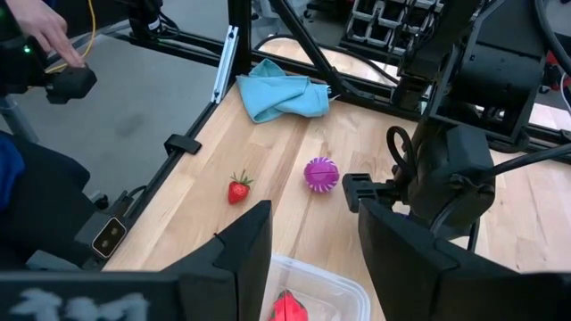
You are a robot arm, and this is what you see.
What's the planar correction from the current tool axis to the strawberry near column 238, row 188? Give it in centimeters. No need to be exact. left: 8, down: 13
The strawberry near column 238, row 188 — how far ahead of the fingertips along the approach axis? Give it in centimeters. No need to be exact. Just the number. 30
